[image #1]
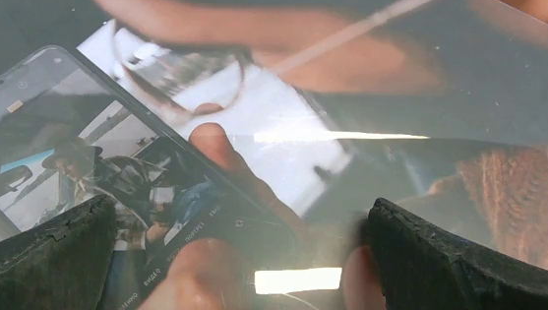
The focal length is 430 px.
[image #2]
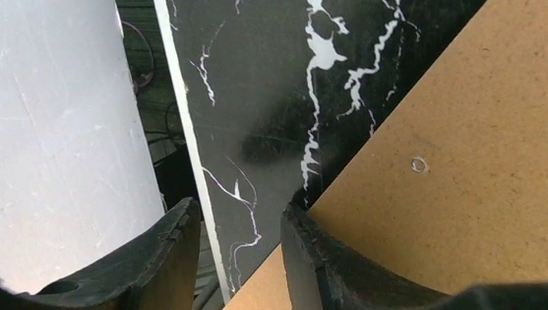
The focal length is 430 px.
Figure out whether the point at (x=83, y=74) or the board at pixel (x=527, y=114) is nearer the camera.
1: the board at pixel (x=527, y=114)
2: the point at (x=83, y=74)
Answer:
1
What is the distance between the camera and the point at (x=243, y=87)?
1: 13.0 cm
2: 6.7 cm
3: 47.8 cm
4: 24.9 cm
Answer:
1
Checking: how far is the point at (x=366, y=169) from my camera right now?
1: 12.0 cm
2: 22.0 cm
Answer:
1
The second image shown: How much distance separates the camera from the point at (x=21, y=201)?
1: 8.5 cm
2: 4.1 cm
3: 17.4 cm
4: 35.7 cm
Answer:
3
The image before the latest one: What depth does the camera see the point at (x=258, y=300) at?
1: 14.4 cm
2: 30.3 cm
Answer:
1
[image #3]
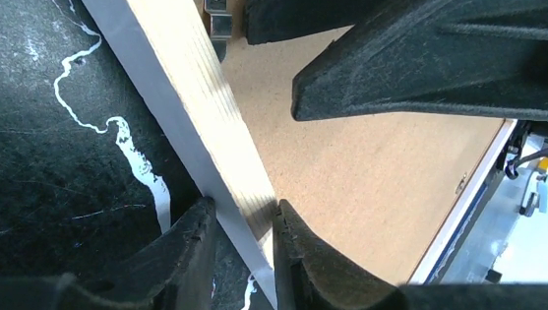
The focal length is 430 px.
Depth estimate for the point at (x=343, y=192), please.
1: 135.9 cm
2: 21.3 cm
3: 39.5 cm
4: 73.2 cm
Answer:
2
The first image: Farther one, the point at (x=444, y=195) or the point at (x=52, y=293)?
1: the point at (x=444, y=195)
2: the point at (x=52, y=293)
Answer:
1
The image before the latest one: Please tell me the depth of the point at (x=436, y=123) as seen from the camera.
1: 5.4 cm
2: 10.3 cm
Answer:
2
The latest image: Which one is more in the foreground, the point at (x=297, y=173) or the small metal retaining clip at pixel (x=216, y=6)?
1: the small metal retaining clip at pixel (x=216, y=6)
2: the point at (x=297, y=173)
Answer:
1
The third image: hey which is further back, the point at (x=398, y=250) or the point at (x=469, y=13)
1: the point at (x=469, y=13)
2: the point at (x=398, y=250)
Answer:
2
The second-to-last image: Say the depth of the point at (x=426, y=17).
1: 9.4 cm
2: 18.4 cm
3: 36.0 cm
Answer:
1
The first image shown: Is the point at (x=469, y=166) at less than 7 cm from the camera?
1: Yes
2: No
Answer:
2
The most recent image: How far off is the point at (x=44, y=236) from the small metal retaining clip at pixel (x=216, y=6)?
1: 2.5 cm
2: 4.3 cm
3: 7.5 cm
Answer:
3
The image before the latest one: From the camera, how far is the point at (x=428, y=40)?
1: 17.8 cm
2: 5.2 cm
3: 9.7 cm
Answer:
3
